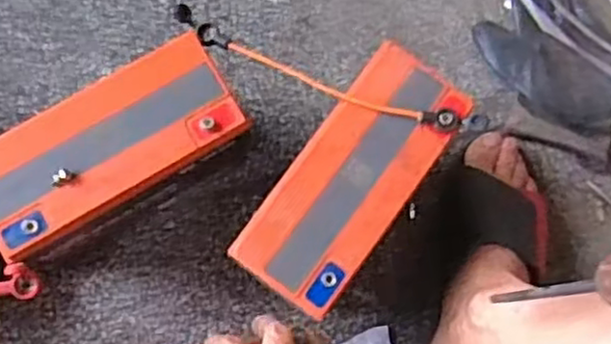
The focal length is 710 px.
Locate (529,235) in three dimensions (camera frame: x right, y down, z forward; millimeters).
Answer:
(190, 54, 612)

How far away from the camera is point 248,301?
2.022ft

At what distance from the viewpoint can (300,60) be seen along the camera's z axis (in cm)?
66.1

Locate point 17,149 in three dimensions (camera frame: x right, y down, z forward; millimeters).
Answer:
(-188, -15, 451)

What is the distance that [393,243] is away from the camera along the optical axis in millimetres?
654

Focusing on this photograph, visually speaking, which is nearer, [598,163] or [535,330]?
[535,330]

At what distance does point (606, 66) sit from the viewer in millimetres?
673

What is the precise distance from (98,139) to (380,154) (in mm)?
188

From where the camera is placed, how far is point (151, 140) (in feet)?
1.50

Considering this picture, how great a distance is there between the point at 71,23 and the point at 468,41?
1.221ft

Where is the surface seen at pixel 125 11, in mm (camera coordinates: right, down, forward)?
(-166, -149, 647)

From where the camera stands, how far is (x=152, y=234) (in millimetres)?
613

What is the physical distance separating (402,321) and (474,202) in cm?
12.4

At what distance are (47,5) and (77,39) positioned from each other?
0.144ft

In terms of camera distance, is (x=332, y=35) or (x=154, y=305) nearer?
(x=154, y=305)

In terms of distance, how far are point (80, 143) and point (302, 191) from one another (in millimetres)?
150

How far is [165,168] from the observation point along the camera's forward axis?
46.2 cm

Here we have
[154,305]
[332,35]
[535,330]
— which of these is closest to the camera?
[535,330]

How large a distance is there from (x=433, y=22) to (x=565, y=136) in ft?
0.53

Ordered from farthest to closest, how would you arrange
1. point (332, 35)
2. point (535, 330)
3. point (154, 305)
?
point (332, 35) > point (154, 305) > point (535, 330)

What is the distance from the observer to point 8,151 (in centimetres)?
45.0

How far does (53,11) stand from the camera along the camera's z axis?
641 mm

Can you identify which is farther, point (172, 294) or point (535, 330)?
point (172, 294)
